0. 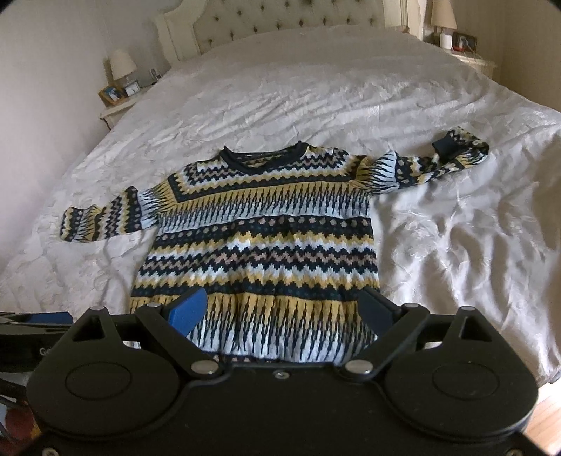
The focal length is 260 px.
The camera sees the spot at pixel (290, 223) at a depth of 392 millimeters.
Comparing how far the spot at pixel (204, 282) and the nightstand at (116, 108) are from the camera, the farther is the nightstand at (116, 108).
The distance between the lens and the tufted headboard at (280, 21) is 1239 millimeters.
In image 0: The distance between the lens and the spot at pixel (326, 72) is 837 millimeters.
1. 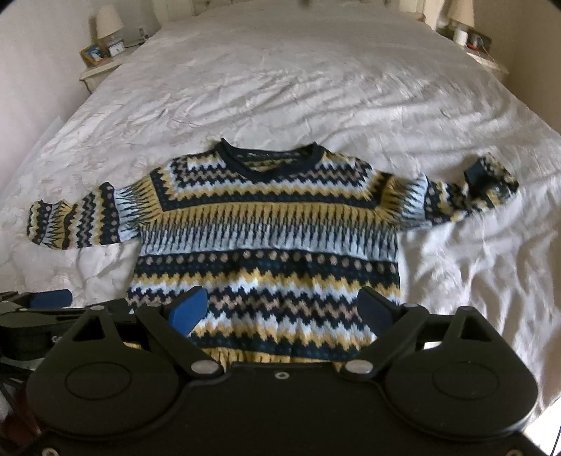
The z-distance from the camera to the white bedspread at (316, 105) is 519 millimeters.
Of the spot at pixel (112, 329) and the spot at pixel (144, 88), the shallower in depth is the spot at pixel (112, 329).
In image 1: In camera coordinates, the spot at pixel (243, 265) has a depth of 324 millimeters.
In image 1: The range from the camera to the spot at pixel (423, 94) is 566 millimeters.
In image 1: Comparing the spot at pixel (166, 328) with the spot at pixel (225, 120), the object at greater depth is the spot at pixel (225, 120).
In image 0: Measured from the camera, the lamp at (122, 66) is 1296 millimeters away.
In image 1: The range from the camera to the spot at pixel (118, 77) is 717 millimeters.
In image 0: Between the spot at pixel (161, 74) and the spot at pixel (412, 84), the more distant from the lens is the spot at pixel (161, 74).
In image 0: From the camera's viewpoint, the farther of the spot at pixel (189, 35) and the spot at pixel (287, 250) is the spot at pixel (189, 35).
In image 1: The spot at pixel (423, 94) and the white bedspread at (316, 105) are 328 millimeters apart.
